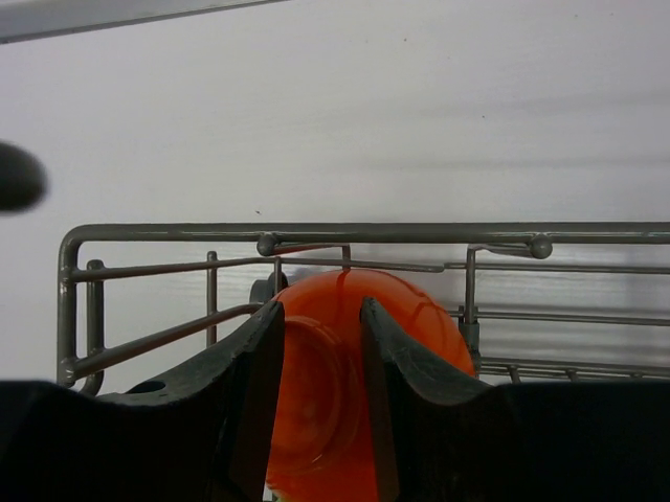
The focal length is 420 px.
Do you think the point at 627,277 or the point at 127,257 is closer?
the point at 627,277

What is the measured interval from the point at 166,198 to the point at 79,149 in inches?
3.22

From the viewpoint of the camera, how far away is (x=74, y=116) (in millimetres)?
298

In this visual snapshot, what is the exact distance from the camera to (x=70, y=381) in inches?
4.25

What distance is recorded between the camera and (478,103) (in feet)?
0.781

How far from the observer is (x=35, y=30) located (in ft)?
1.002

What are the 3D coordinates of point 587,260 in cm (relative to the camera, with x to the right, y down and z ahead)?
(13.8, 0.4, 22.5)

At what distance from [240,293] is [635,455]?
0.256 metres

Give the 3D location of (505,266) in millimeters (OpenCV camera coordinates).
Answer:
(95, 7, 233)

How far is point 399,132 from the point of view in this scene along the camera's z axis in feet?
0.814

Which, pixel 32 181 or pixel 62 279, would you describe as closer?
pixel 62 279

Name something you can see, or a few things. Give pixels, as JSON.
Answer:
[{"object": "orange bowl", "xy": [419, 335]}]

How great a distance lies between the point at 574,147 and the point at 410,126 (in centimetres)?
9.1

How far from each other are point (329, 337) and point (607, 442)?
0.104 m

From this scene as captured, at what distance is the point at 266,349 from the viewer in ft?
0.357

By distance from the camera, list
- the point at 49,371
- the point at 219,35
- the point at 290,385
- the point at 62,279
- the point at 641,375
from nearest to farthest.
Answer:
the point at 62,279 < the point at 290,385 < the point at 641,375 < the point at 219,35 < the point at 49,371

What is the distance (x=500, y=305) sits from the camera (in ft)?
0.772

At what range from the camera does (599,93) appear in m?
0.224
